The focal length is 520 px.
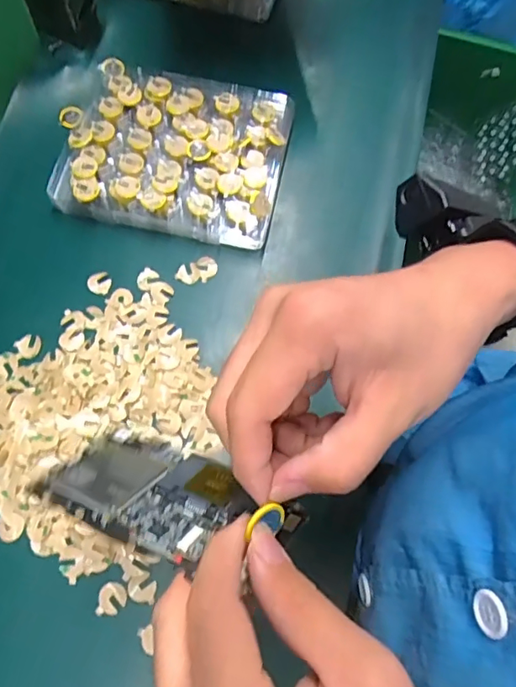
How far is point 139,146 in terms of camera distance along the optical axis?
16.72 inches

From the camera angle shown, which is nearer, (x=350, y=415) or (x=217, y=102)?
(x=350, y=415)

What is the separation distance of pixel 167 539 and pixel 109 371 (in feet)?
0.569

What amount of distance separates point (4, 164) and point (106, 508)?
0.307m

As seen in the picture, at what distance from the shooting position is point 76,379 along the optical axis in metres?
0.367

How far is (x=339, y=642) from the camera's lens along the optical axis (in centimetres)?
18.3

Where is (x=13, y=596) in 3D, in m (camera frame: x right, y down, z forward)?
(-0.156, 0.161, 0.330)

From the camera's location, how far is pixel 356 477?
0.683ft

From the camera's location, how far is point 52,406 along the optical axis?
14.03 inches

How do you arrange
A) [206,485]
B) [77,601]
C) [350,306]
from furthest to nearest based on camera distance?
1. [77,601]
2. [206,485]
3. [350,306]

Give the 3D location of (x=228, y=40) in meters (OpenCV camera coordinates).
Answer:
(-0.030, -0.300, 0.513)

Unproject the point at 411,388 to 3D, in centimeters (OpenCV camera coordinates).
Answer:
(6.3, 1.8, 21.3)

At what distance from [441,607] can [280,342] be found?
0.178 m

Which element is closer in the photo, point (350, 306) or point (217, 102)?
point (350, 306)

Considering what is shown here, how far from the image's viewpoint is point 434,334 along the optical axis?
0.212 metres

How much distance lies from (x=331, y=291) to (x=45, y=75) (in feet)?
1.304

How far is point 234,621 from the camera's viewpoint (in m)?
0.178

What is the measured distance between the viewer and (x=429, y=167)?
2.466 ft

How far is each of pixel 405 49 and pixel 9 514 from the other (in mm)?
655

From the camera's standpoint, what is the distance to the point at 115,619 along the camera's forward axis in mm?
325

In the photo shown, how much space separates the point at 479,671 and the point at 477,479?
0.298ft

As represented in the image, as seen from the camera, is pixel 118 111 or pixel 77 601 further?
pixel 118 111

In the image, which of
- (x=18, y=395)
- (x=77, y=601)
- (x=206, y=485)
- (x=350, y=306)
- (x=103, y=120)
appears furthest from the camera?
(x=103, y=120)
